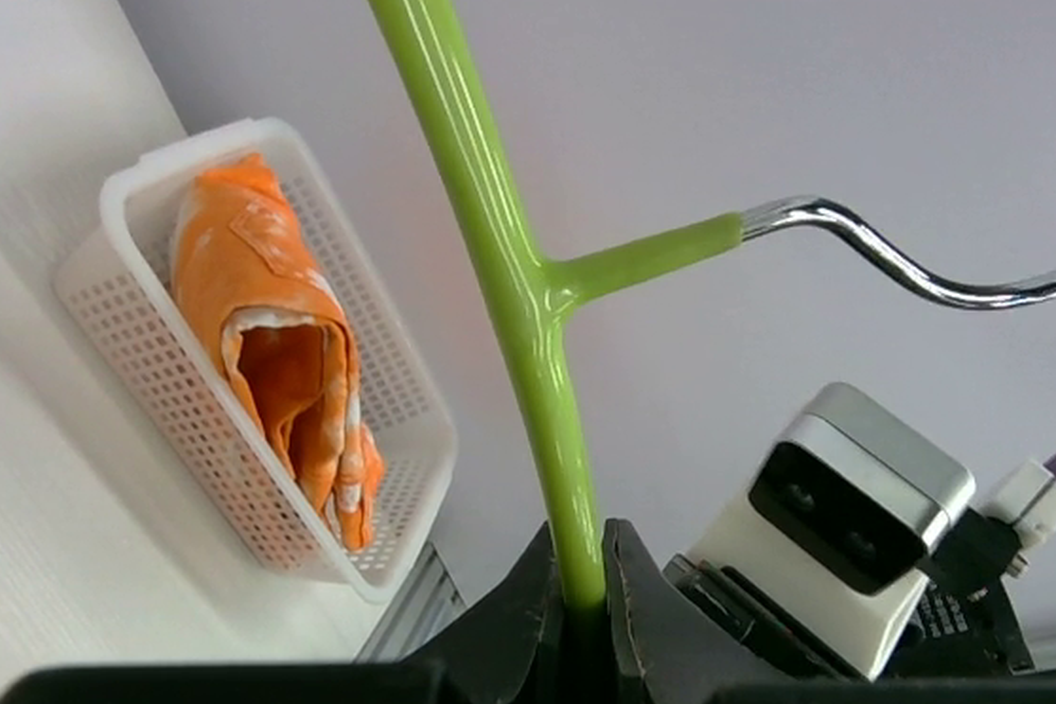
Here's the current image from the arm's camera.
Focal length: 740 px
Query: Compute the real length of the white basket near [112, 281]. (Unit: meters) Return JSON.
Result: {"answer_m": 0.351}
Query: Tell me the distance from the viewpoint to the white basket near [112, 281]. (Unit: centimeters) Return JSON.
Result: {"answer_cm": 45.3}
